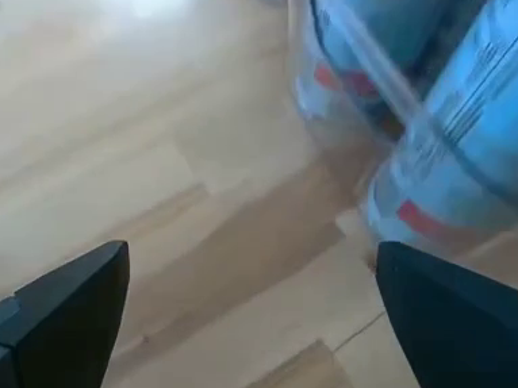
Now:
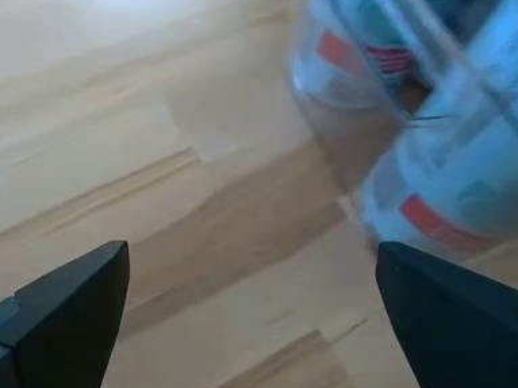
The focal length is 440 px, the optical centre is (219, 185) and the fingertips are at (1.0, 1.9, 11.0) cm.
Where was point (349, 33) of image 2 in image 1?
[335, 69]
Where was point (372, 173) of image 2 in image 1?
[373, 182]
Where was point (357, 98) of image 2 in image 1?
[354, 117]
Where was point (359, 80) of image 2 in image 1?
[351, 105]
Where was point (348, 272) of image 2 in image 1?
[348, 284]
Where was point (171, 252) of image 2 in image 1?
[187, 277]
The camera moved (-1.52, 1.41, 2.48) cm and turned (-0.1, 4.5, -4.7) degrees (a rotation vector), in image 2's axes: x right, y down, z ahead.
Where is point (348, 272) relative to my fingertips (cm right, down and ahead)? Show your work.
In image 1: (348, 284)
Lens distortion: small
Corrected for the turn = (348, 284) rotated by (0.1, -4.5, 4.7) degrees = (303, 290)
Parallax in x = 303 - 348 = -45 px
Pixels from centre = 303 - 219 = 84 px
Depth = (focal length * move right - pixels from centre * move ahead) / parallax = (440 * (-1.52) - 84 * 2.48) / (-45) = (-668.8 - 208.32) / (-45) = -877.12 / (-45) = 19.5 cm
Right of the camera = (x - centre x) * depth / focal length = (348 - 219) * 19.5 / 440 = 5.7 cm
Down from the camera = (y - centre y) * depth / focal length = (272 - 185) * 19.5 / 440 = 3.9 cm
Offset = (right, down, depth) - fingertips = (5.7, 3.9, 19.5) - (1.0, 1.9, 11.0) = (4.7, 2.0, 8.5) cm
Would the fingertips close on that exact spot? no
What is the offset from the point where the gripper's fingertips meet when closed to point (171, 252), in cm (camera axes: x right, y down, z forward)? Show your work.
In image 1: (187, 277)
Lens distortion: small
Corrected for the turn = (187, 277) rotated by (0.1, -4.5, 4.7) degrees = (145, 273)
Parallax in x = 145 - 171 = -26 px
Pixels from centre = 145 - 219 = -74 px
Depth = (focal length * move right - pixels from centre * move ahead) / parallax = (440 * (-1.52) - (-74) * 2.48) / (-26) = (-668.8 - (-183.52)) / (-26) = -485.28 / (-26) = 18.7 cm
Right of the camera = (x - centre x) * depth / focal length = (171 - 219) * 18.7 / 440 = -2.0 cm
Down from the camera = (y - centre y) * depth / focal length = (252 - 185) * 18.7 / 440 = 2.8 cm
Offset = (right, down, depth) - fingertips = (-2.0, 2.8, 18.7) - (1.0, 1.9, 11.0) = (-3.0, 0.9, 7.7) cm
Would the fingertips close on that exact spot? no
